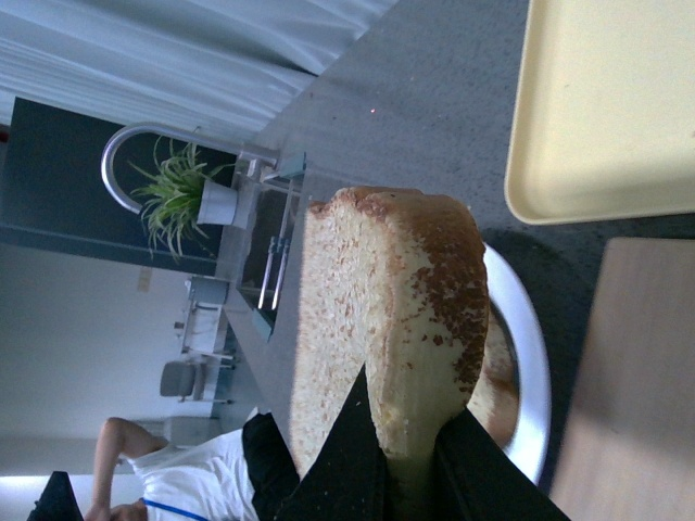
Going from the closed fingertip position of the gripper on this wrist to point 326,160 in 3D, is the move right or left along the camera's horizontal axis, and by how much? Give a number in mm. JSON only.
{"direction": "left", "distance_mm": 44}

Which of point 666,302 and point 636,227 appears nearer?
point 666,302

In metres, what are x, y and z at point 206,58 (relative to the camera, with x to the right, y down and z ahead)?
(-0.299, -0.440, 0.909)

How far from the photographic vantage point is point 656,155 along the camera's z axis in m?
0.199

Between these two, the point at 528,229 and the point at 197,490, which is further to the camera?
the point at 197,490

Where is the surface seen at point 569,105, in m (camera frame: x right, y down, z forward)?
(0.131, -0.095, 0.254)

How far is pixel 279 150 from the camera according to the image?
114.5 cm

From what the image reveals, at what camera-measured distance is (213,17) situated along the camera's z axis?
0.714 m

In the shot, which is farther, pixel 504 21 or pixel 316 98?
pixel 316 98

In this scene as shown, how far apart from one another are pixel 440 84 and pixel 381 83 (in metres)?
0.157

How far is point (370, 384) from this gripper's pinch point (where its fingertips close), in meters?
0.026

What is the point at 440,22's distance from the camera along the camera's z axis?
0.425 metres

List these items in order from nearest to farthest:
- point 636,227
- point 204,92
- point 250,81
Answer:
point 636,227
point 250,81
point 204,92

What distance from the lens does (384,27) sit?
565 mm

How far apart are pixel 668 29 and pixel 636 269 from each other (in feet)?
0.392

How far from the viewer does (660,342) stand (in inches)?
6.76

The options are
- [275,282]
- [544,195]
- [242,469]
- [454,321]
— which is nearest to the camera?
[454,321]

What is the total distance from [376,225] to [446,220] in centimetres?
1.5

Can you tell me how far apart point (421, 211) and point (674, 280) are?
0.150 metres

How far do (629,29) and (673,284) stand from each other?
0.470ft

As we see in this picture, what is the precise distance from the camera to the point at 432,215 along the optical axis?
7.7cm

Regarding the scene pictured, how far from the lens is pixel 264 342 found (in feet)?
2.951

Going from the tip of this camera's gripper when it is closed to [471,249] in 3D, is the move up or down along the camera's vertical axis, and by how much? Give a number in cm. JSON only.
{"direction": "up", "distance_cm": 2.5}

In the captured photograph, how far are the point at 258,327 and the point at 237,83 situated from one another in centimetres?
60.0

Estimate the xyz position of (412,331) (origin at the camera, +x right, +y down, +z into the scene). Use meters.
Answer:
(0.010, 0.011, 0.069)

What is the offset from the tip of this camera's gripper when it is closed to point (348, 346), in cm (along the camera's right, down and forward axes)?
(-0.8, 0.1, 2.5)

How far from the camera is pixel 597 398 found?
7.57 inches
